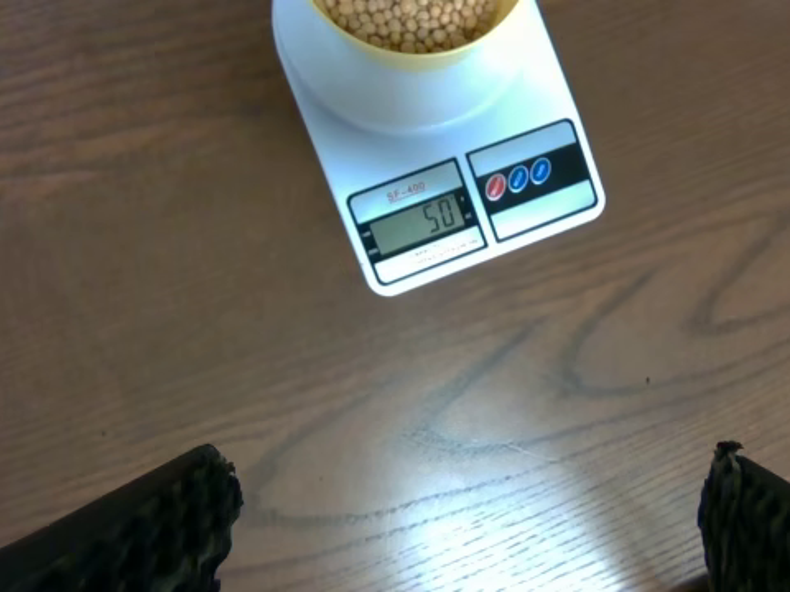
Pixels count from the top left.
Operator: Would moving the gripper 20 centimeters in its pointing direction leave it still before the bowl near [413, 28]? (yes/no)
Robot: yes
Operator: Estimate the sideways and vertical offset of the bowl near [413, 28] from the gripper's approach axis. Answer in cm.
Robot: left: 3.1 centimeters and up: 7.6 centimeters
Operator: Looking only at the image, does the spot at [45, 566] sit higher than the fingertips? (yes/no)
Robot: no
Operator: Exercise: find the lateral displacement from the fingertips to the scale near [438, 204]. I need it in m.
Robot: left: 0.021 meters
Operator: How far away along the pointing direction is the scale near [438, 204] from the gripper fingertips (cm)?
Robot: 23.1 centimeters
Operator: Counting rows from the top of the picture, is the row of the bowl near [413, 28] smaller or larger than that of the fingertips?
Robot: smaller
